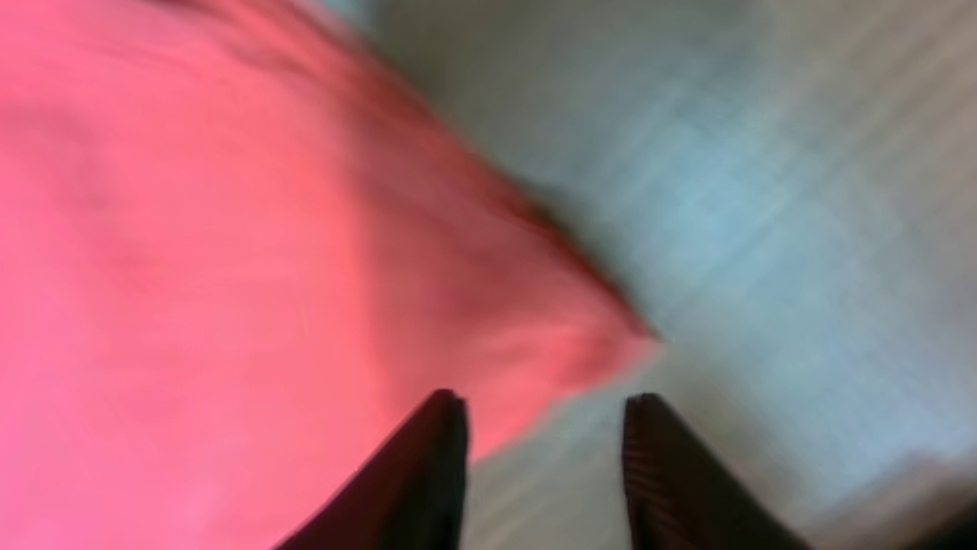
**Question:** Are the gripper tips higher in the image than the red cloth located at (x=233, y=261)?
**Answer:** No.

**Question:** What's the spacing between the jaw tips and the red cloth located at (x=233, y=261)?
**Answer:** The Euclidean distance from the gripper fingertips to the red cloth located at (x=233, y=261) is 9.8cm.

